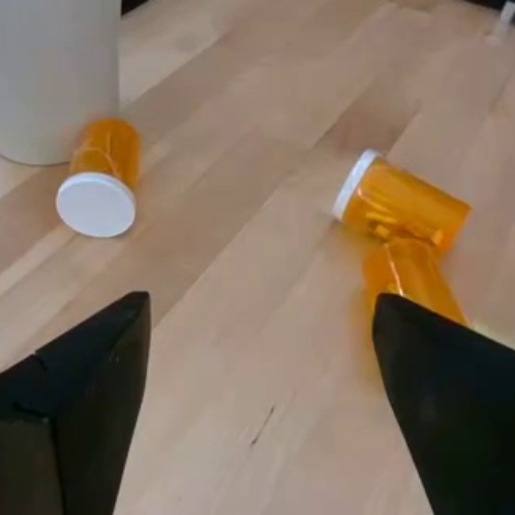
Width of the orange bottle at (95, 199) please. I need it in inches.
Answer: Best guess: 1.5 in.
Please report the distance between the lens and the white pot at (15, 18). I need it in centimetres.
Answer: Roughly 26.2 cm.
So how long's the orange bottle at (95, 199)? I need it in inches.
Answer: Around 2.9 in, longest side.
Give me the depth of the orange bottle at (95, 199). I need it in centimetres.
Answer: It's 29.2 cm away.
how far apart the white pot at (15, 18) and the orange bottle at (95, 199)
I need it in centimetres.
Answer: I get 10.3 cm.
